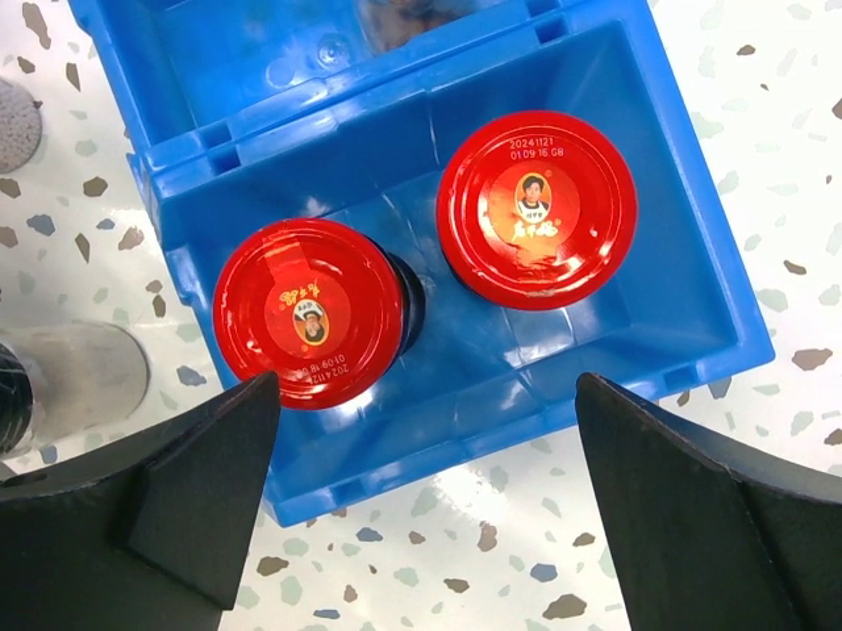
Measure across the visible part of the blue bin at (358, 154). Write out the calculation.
Real size ≈ 24.1 cm
Edge pixels: (172, 270), (676, 87)
Size in pixels = √((676 − 172)² + (270 − 87)²) = 536 px
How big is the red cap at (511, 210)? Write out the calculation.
Real size ≈ 6.4 cm
Edge pixels: (437, 210), (636, 210)
Size in pixels = 636 − 437 = 199 px
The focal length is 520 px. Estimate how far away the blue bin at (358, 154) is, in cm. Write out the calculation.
Depth = focal length × real size ÷ size in pixels = 520 × 24.1 ÷ 536 = 23.4 cm
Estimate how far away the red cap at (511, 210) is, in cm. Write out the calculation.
Depth = focal length × real size ÷ size in pixels = 520 × 6.4 ÷ 199 = 16.7 cm
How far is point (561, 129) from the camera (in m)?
0.17
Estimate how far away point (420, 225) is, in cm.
30.5
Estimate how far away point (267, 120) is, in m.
0.20
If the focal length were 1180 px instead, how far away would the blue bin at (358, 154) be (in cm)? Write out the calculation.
Depth = focal length × real size ÷ size in pixels = 1180 × 24.1 ÷ 536 = 53.1 cm
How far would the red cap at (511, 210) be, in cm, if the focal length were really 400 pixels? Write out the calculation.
Depth = focal length × real size ÷ size in pixels = 400 × 6.4 ÷ 199 = 12.9 cm
